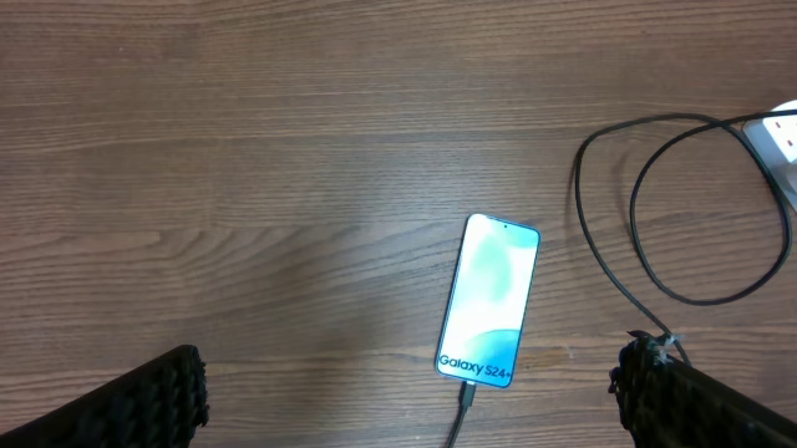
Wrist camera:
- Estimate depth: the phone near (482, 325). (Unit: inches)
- 15.3 inches.
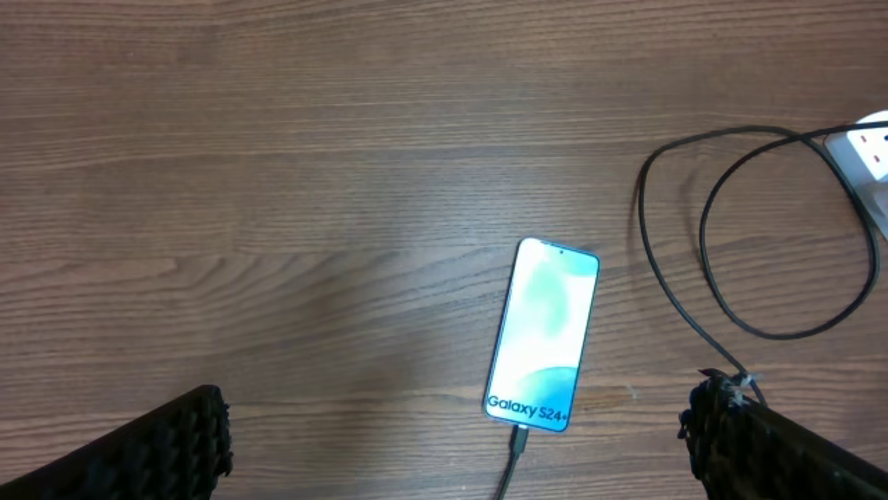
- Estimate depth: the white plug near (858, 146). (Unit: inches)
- 16.6 inches.
